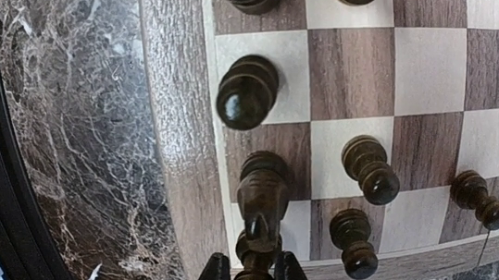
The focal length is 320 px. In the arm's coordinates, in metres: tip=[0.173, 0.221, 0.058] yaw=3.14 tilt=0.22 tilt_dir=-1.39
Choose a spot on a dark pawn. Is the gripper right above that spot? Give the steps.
Dark pawn: pixel (467, 188)
Going straight down, the gripper lands at: (251, 265)
Offset right in the image ~ 0.082 m
Offset up in the image ~ 0.017 m
Image right, in the arm's axes = (cos(yaw), sin(yaw)) = (cos(3.14), sin(3.14)) = (-1.000, 0.002)
Image up, in the arm's axes = (-sin(yaw), cos(yaw)) = (-0.002, -1.000)
Move = offset right * image right + offset up * image up = 0.082 * (-1.000, 0.002) + 0.017 * (-0.002, -1.000) = (-0.082, -0.017) m
New position = tip + move = (0.173, 0.221) + (-0.082, -0.017) = (0.091, 0.204) m
Length of the move = sqrt((-0.082)**2 + (-0.017)**2) = 0.084 m
Lined up (within 0.02 m)? 0.084 >= 0.02, so no
